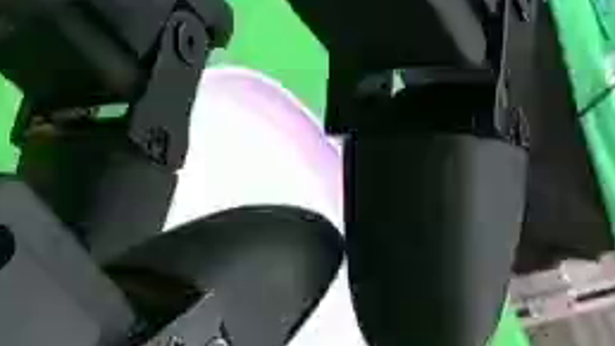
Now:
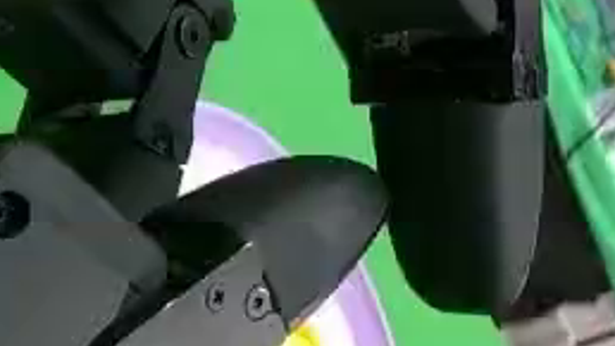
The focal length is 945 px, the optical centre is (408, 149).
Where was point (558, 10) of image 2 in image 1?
out of view
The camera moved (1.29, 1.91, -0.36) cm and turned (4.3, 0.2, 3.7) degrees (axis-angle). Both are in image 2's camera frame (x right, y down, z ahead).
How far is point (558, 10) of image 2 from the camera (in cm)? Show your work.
In image 1: out of view, so can't triangulate
Depth by eye ≈ 115.8 cm
